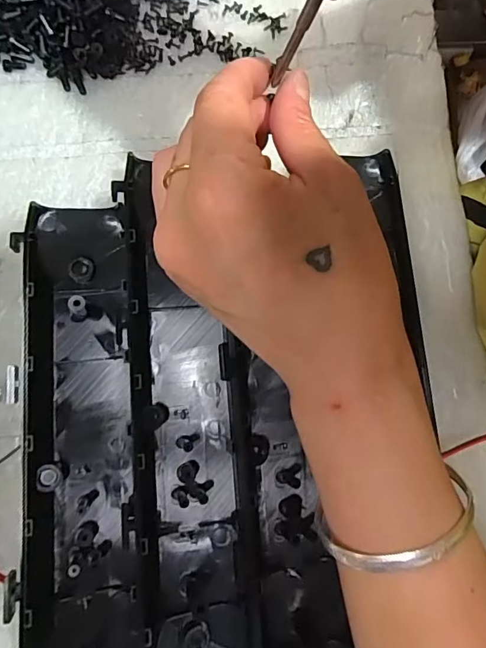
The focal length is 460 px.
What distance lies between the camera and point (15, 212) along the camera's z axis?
10.63 inches

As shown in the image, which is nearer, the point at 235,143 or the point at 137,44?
the point at 235,143

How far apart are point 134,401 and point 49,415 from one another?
4.8cm

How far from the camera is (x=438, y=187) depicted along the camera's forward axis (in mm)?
262

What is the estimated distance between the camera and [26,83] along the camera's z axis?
10.84 inches

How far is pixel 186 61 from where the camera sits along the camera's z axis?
0.272 metres

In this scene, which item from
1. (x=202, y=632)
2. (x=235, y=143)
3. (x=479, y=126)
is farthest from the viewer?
(x=479, y=126)

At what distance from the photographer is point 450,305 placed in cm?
25.2

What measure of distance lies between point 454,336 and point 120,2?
28.3 cm

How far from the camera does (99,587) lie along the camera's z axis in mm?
249

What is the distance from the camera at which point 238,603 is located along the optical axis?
24.6cm

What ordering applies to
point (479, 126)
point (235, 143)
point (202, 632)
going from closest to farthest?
point (235, 143) < point (202, 632) < point (479, 126)

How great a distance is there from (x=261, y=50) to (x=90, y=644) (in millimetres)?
333

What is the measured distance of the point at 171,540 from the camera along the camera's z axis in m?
0.249

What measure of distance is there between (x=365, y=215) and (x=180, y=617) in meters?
0.210

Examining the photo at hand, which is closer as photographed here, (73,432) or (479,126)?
(73,432)

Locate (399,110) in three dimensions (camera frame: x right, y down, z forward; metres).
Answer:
(0.098, -0.136, 0.263)

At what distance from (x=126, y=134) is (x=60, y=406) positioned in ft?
0.521

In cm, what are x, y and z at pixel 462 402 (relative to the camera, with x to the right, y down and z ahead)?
(12.4, 3.9, 25.2)

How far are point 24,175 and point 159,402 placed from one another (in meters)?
0.153

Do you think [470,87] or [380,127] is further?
[470,87]

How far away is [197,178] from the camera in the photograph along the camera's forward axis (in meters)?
0.128

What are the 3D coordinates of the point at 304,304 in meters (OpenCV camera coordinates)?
(0.020, -0.008, 0.139)
